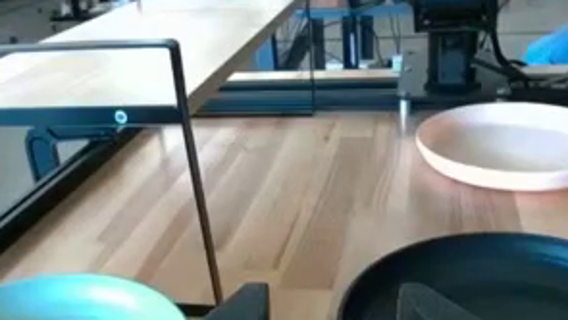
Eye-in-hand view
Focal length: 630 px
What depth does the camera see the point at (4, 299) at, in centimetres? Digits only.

39.5

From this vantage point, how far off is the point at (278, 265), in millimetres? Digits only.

455

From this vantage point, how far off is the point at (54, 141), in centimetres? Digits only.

69.0

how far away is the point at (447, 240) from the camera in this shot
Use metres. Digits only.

0.418

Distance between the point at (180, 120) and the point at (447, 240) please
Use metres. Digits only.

0.198

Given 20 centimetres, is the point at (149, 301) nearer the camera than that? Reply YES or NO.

NO.

